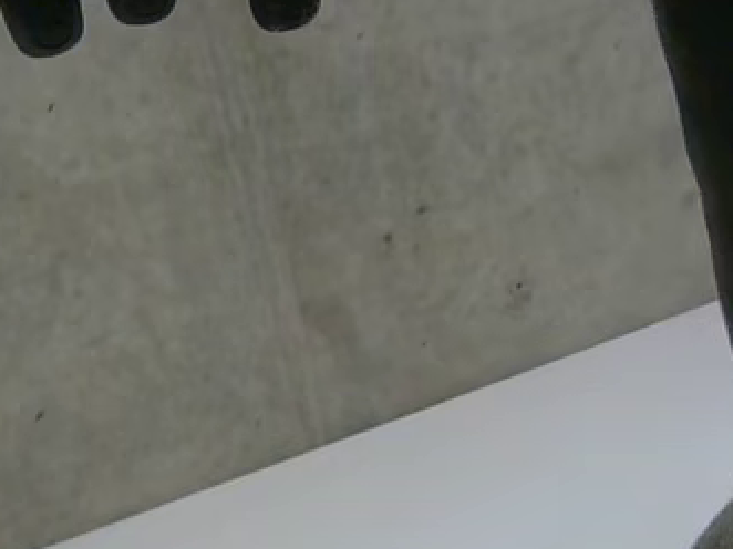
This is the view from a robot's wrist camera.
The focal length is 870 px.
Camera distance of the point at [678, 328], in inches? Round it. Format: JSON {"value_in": 32}
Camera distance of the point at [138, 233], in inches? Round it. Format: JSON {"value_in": 26}
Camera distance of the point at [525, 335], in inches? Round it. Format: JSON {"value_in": 31}
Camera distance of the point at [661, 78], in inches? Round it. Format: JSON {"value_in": 32}
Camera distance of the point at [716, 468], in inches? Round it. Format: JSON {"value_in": 23}
